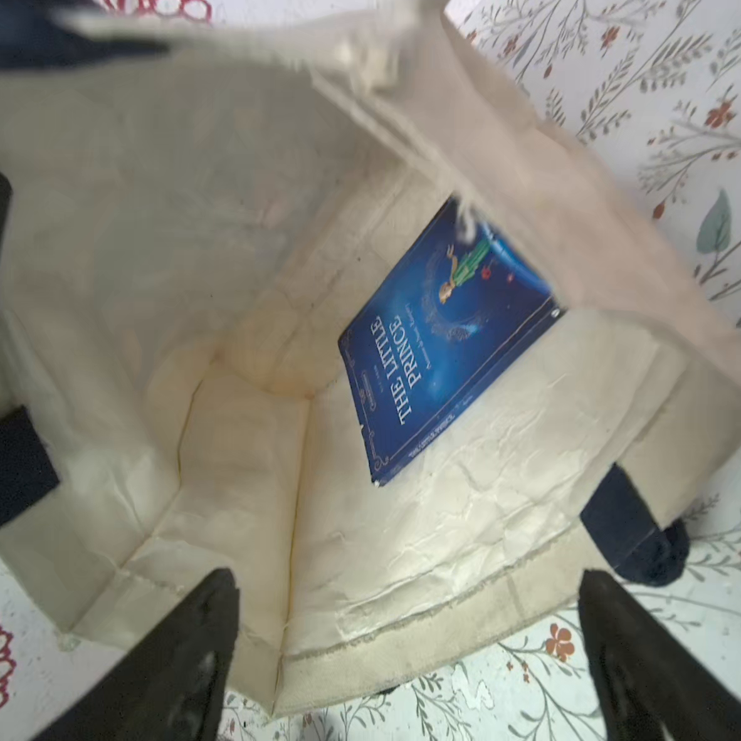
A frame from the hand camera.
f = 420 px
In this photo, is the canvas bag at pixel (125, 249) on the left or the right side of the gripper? left
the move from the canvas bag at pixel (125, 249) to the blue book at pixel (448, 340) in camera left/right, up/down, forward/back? right 16.6 centimeters; down 3.9 centimeters; forward 7.6 centimeters
